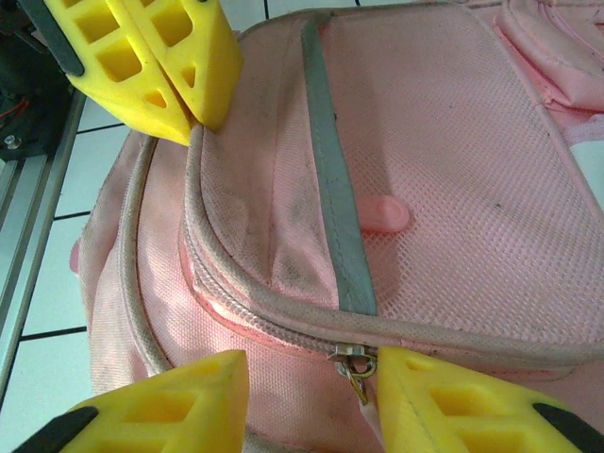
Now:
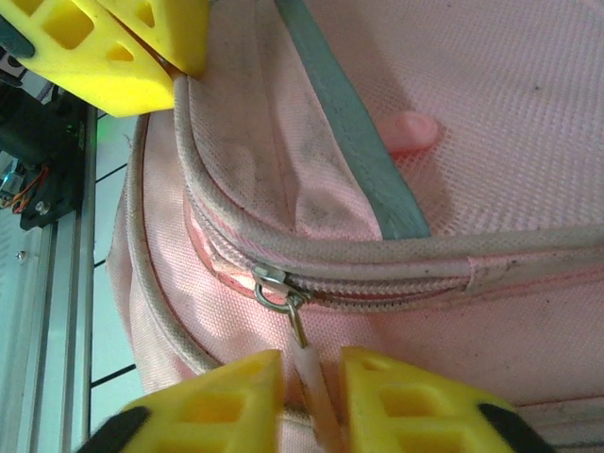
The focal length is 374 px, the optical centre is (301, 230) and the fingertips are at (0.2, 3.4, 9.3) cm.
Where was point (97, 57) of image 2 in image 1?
[136, 95]
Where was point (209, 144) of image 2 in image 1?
[213, 194]
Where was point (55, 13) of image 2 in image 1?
[111, 48]
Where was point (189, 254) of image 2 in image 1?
[174, 267]
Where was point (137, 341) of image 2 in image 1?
[97, 323]
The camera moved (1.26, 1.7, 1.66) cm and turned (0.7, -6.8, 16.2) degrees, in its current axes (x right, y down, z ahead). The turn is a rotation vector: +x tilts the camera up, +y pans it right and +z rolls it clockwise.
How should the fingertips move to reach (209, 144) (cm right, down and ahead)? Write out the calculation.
Same point in image 1: (213, 194)
Lens distortion: small
Corrected for the turn = (213, 194) rotated by (-0.7, 6.8, -16.2) degrees = (253, 219)
Disparity in y = 219 − 144 = 75 px
Pixels from centre = 219 − 230 = -11 px
Depth = (focal length × move down − pixels from centre × move ahead) ÷ disparity = (374 × 1.7 − (-11) × 1.66) ÷ 75 = (635.8 − (-18.26)) ÷ 75 = 654.06 ÷ 75 = 8.7 cm
Right of the camera = (x − centre x) × depth ÷ focal length = (209 − 301) × 8.7 ÷ 374 = -2.1 cm
Down from the camera = (y − centre y) × depth ÷ focal length = (144 − 230) × 8.7 ÷ 374 = -2.0 cm
Offset = (right, down, depth) − fingertips = (-2.1, -2.0, 8.7) − (0.2, 3.4, 9.3) = (-2.3, -5.4, -0.6) cm
Would the fingertips close on that exact spot? no
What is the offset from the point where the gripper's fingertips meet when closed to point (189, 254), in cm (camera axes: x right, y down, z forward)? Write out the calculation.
Same point in image 1: (174, 267)
Lens distortion: small
Corrected for the turn = (174, 267) rotated by (-0.7, 6.8, -16.2) degrees = (236, 297)
Disparity in x = 236 − 189 = 47 px
Pixels from centre = 236 − 301 = -65 px
Depth = (focal length × move right − pixels from centre × move ahead) ÷ disparity = (374 × 1.26 − (-65) × 1.66) ÷ 47 = (471.24 − (-107.9)) ÷ 47 = 579.14 ÷ 47 = 12.3 cm
Right of the camera = (x − centre x) × depth ÷ focal length = (189 − 301) × 12.3 ÷ 374 = -3.7 cm
Down from the camera = (y − centre y) × depth ÷ focal length = (254 − 230) × 12.3 ÷ 374 = 0.8 cm
Offset = (right, down, depth) − fingertips = (-3.7, 0.8, 12.3) − (0.2, 3.4, 9.3) = (-3.9, -2.6, 3.0) cm
Would the fingertips close on that exact spot? no
